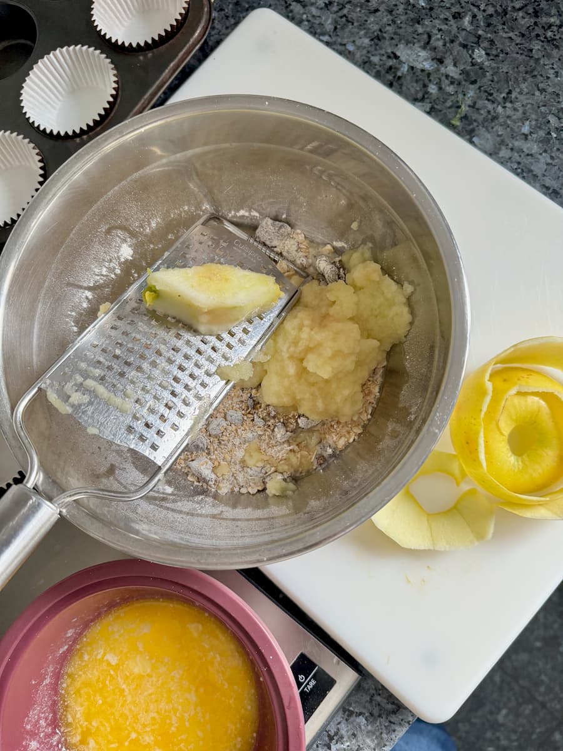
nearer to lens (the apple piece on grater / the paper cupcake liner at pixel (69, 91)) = the apple piece on grater
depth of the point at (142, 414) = 48 cm
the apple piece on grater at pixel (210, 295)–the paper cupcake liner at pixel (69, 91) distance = 19 cm
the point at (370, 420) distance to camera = 50 cm
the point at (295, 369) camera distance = 49 cm
